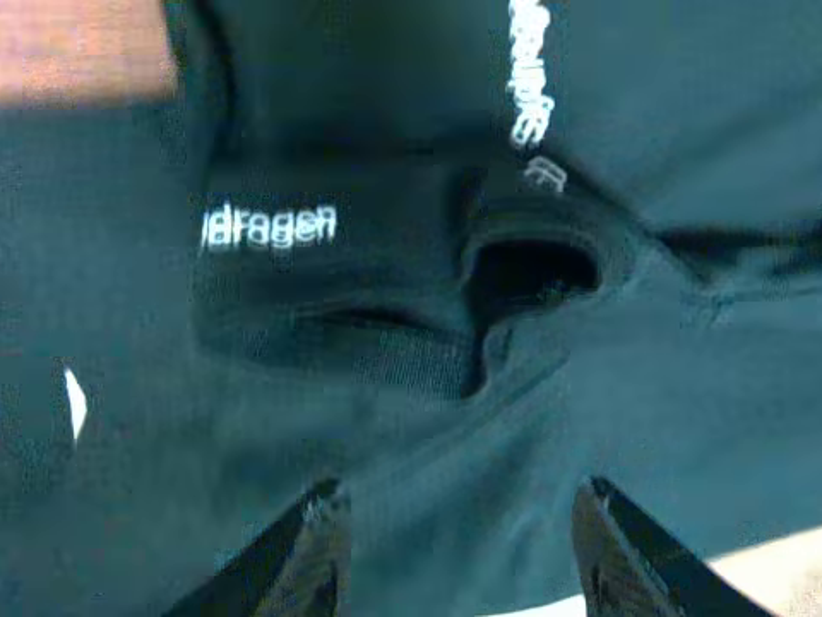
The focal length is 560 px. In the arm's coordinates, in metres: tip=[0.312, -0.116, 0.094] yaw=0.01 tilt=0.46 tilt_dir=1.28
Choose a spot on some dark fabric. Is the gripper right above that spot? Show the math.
Dark fabric: pixel (744, 360)
Spot straight below the gripper: (423, 407)
Error right in the image ≈ 0.120 m
Error up in the image ≈ 0.013 m
Image right, in the arm's axes = (cos(yaw), sin(yaw)) = (cos(0.01), sin(0.01)) = (1.000, 0.010)
Image up, in the arm's axes = (-sin(yaw), cos(yaw)) = (-0.010, 1.000)
Move = error right · image right + error up · image up = 0.120 · (1.000, 0.010) + 0.013 · (-0.010, 1.000) = (0.120, 0.014) m
Goal = tip + move = (0.312, -0.116) + (0.120, 0.014) = (0.432, -0.102) m
Length of the move = √(0.120² + 0.014²) = 0.121 m
Lined up (within 0.02 m)? 0.121 ≥ 0.02, so no
